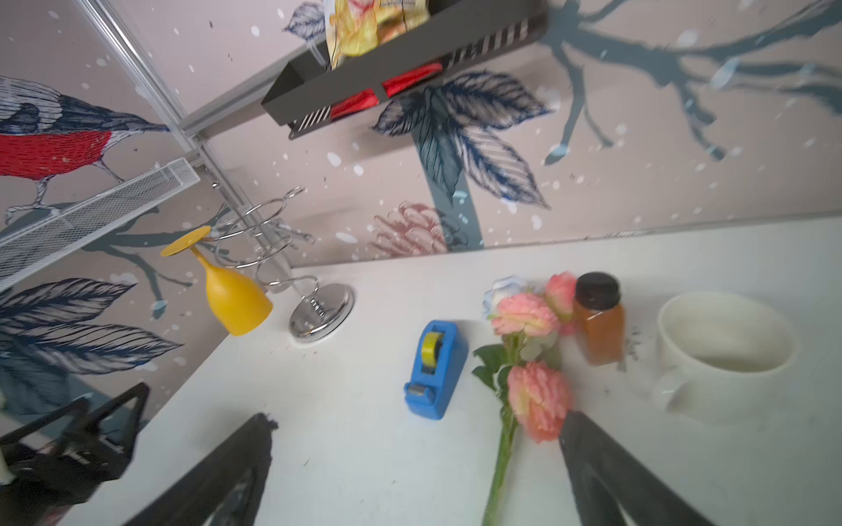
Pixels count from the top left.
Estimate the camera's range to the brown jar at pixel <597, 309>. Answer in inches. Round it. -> It's about 12 inches away.
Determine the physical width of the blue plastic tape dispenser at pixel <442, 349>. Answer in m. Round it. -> Around 0.06 metres across.
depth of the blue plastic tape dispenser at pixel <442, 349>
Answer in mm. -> Estimated at 405 millimetres.
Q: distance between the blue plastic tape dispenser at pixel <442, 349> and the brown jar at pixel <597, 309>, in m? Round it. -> That's roughly 0.19 metres.
